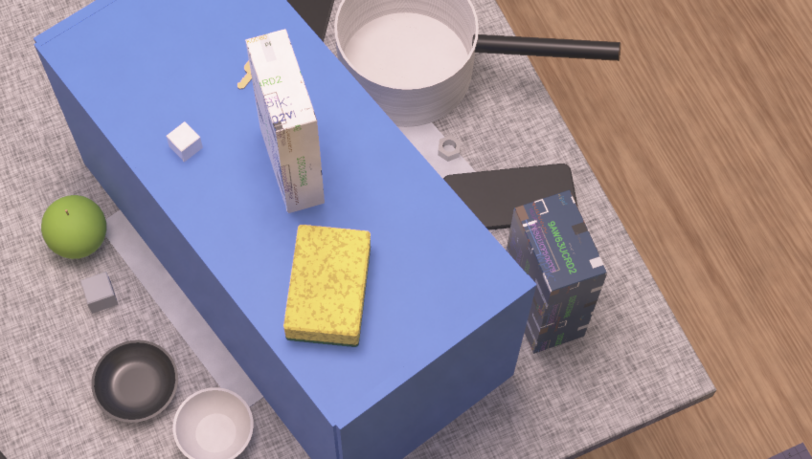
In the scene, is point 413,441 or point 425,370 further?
point 413,441

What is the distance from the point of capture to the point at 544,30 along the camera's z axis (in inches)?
111.13

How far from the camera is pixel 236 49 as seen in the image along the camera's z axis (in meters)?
1.464

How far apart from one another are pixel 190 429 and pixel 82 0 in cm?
59.0

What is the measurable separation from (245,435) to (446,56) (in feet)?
1.770

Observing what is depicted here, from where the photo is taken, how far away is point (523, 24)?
2828 mm

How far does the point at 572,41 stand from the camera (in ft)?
5.417

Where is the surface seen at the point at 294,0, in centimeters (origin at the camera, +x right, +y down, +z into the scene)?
(-14.1, -28.9, 179.8)

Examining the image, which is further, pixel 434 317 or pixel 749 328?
pixel 749 328

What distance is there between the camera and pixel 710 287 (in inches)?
102.31

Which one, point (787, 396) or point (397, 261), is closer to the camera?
point (397, 261)

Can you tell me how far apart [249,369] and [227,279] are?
8.70 inches

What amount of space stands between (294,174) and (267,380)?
0.267m

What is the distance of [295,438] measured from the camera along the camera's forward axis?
1.570 m

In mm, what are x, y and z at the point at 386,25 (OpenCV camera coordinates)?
(-25, -256, 1787)

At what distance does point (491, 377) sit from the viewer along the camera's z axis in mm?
1541

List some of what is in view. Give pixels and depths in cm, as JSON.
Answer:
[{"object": "bowl", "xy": [134, 381], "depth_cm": 159.1}, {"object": "cube", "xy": [99, 292], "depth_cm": 160.6}]

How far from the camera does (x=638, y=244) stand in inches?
103.64
